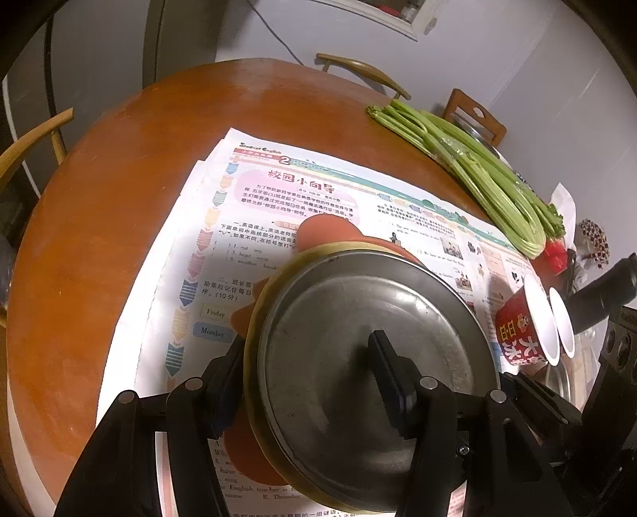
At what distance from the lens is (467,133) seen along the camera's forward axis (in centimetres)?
40.3

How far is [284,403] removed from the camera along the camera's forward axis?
0.09m

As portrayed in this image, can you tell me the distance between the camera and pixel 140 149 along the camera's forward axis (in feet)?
0.55

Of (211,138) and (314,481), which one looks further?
(211,138)

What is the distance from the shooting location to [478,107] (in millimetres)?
820

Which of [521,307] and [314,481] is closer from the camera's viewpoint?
[314,481]

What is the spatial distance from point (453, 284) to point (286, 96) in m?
0.34

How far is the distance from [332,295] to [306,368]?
1.65 inches

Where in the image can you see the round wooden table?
(100, 199)

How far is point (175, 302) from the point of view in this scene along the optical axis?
124 millimetres

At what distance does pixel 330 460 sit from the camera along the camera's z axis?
82 mm

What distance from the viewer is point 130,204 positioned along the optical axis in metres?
0.14

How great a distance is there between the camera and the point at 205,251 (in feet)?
0.48

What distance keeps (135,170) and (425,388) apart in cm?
24.6

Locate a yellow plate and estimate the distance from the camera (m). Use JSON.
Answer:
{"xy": [255, 318], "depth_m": 0.100}

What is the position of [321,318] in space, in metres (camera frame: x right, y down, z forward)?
(0.004, 0.023, 0.121)

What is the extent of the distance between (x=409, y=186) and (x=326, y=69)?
3.627ft

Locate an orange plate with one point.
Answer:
[319,233]

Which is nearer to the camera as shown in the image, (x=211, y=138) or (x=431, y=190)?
(x=211, y=138)

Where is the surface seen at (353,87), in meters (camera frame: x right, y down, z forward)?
(0.092, -0.431, 0.449)
